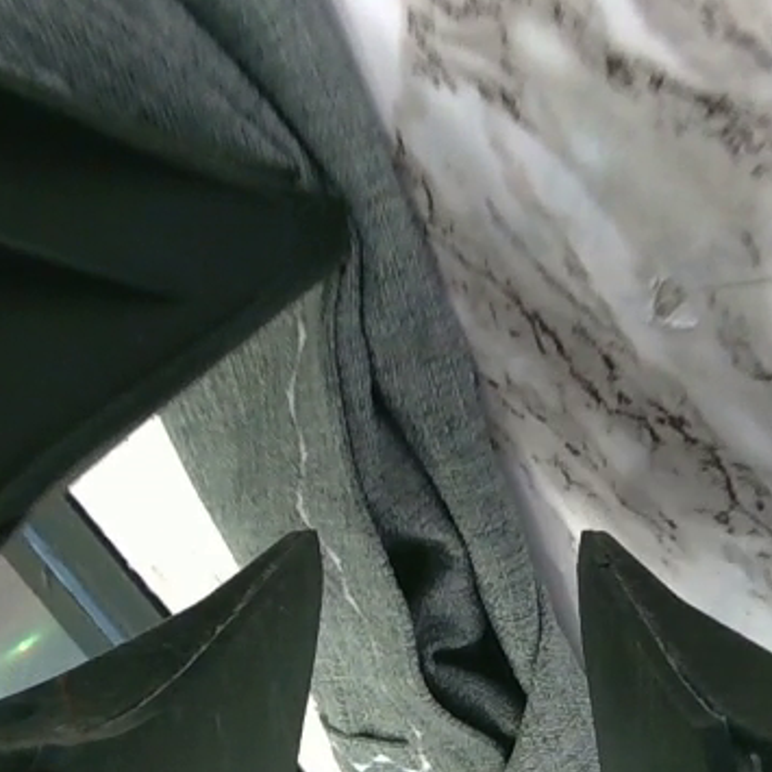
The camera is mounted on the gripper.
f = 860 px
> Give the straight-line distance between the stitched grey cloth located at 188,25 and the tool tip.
That's about 9.7 centimetres.
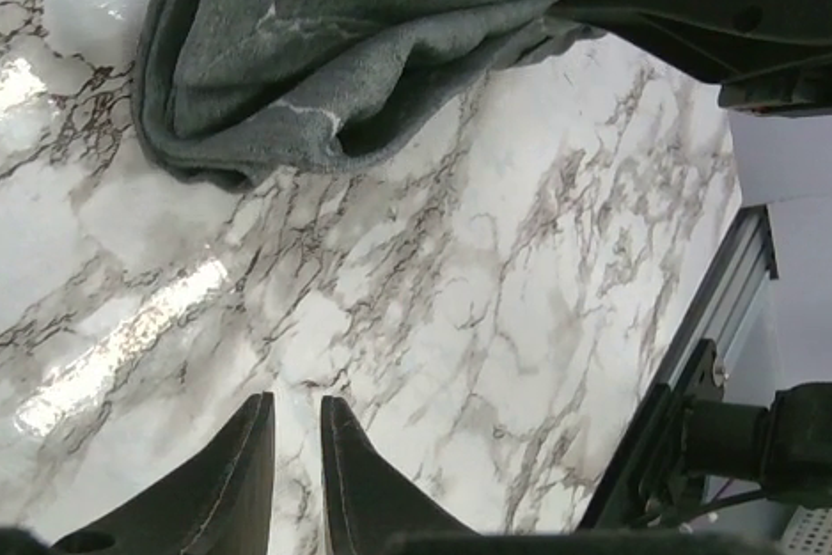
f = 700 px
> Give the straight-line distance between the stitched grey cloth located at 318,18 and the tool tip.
That's about 13.8 centimetres.
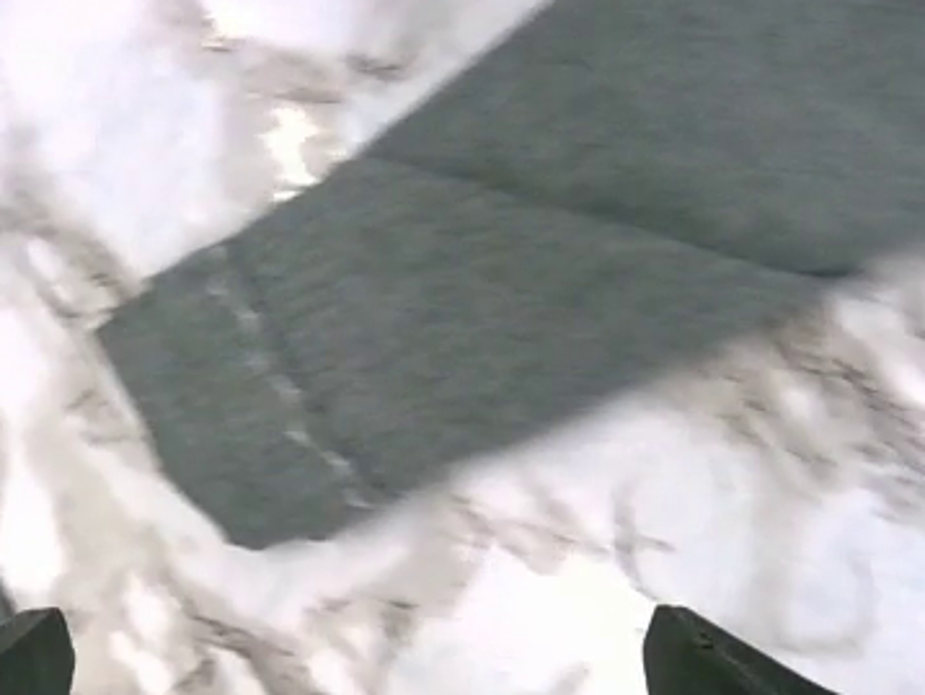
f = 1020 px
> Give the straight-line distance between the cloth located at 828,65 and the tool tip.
That's about 15.8 centimetres.
